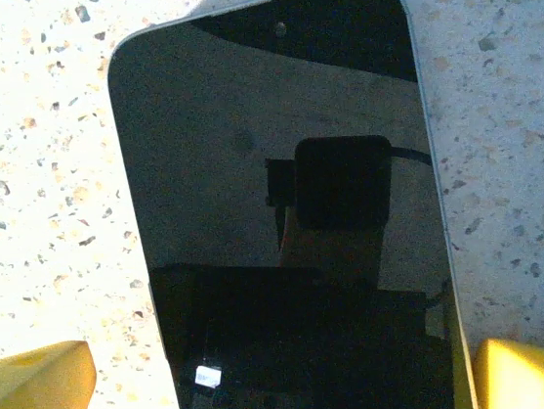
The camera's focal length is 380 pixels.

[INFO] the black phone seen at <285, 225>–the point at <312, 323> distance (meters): 0.025
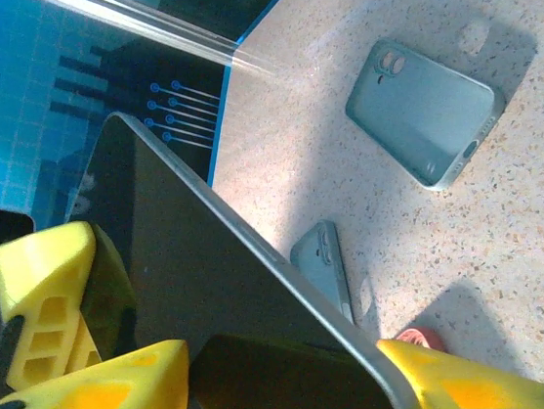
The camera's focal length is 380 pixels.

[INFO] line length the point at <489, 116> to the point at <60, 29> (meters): 0.758
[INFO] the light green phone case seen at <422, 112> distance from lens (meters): 0.289
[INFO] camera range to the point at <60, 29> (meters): 0.712
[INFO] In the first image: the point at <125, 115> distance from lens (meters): 0.099
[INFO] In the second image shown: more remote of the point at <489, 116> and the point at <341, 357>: point at <489, 116>
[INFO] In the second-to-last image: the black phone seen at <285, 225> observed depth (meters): 0.096
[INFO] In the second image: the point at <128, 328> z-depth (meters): 0.119
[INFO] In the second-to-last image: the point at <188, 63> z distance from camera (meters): 0.096
